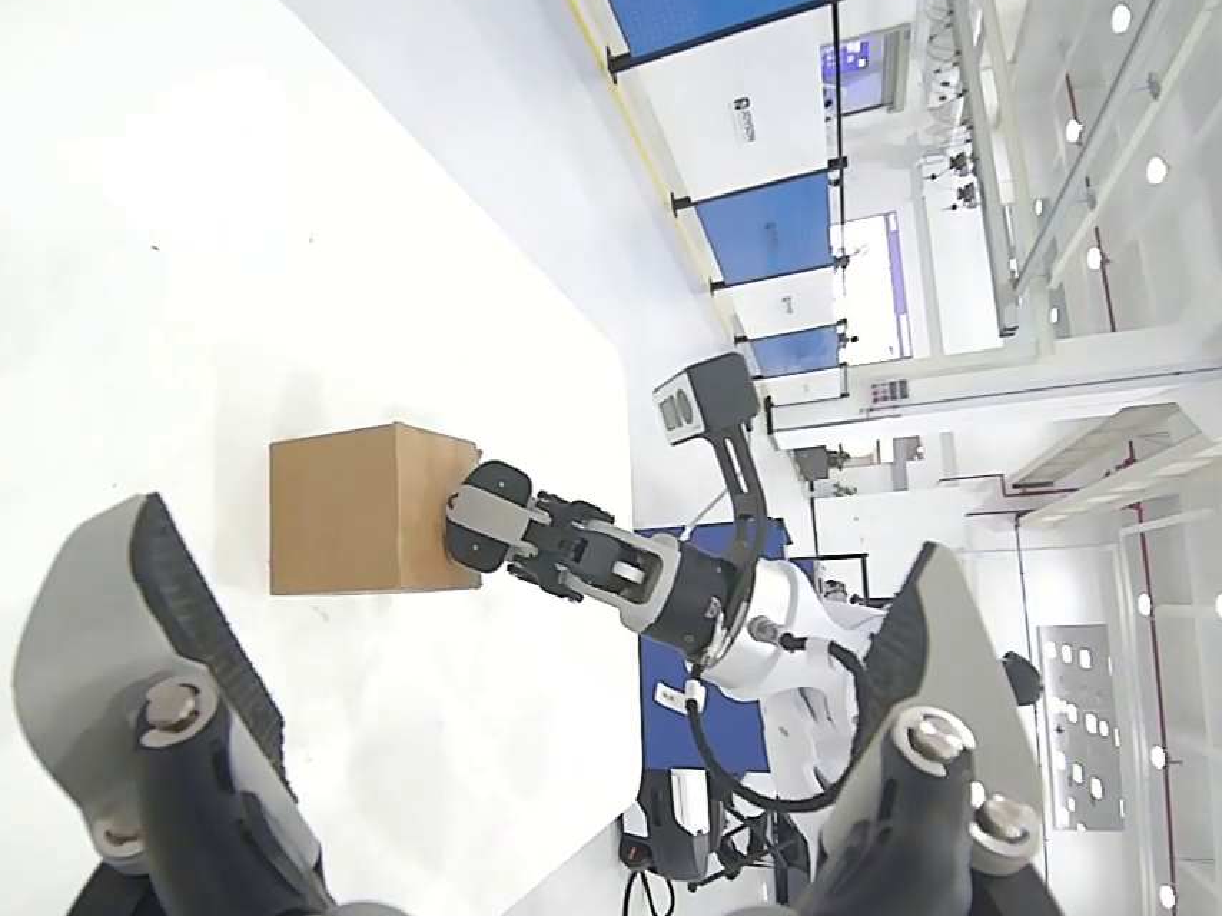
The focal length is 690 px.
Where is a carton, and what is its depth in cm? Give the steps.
Location: (352, 514)
Edge pixels: (270, 510), (444, 507)
Size in the image = √((444 − 270)² + (510 − 507)²) = 174 px
True size ≈ 9.0 cm
Distance from the camera = focal length × true size / size in the image = 690 × 9.0 / 174 = 35.7 cm
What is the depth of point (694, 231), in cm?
466.8
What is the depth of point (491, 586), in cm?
56.4
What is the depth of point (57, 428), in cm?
25.5
